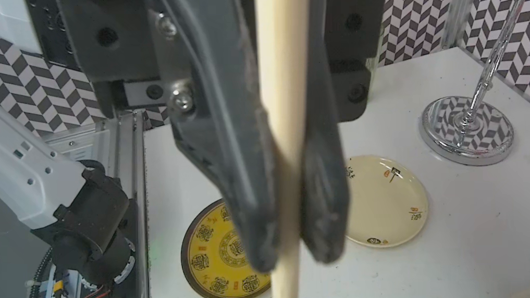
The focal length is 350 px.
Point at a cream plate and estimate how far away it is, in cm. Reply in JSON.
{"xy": [388, 208], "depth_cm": 52.0}
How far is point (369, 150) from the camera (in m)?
0.609
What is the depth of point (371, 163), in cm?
58.1
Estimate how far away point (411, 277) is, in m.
0.450
